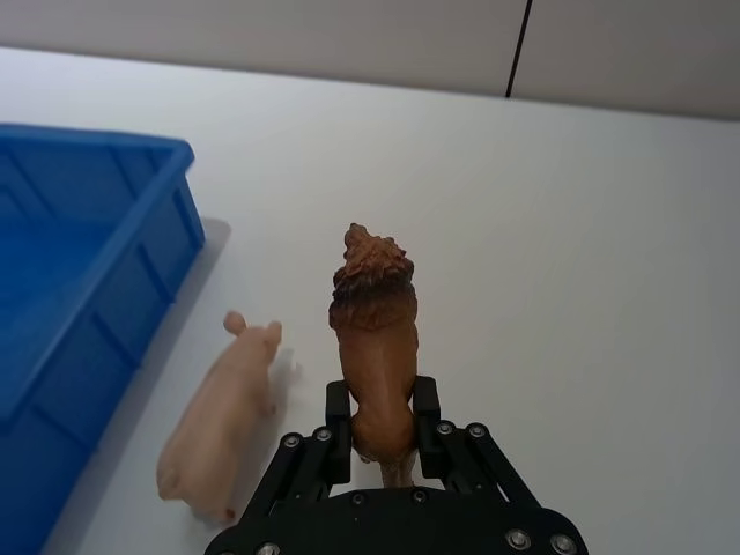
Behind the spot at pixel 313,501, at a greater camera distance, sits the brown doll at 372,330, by 4 cm.
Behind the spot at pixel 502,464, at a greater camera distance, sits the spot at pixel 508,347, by 13 cm.
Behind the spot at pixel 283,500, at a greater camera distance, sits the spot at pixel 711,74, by 28 cm.
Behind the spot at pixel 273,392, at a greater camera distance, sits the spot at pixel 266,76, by 24 cm.
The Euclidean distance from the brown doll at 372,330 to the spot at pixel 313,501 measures 6 cm.
